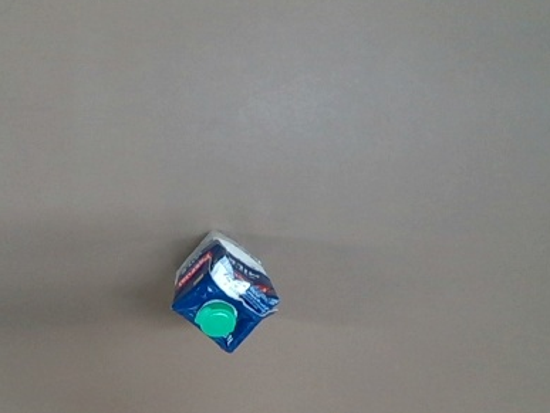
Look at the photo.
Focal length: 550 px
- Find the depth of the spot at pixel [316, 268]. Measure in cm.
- 67.4 centimeters
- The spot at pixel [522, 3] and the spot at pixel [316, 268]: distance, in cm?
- 38.3 centimeters
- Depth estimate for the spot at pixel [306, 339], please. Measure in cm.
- 68.2 centimeters
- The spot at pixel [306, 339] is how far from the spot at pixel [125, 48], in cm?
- 40.8 centimeters
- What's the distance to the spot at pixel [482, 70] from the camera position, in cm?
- 67.5 centimeters
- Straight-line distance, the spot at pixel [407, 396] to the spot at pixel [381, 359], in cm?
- 6.0 centimeters
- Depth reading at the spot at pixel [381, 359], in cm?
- 69.6 centimeters
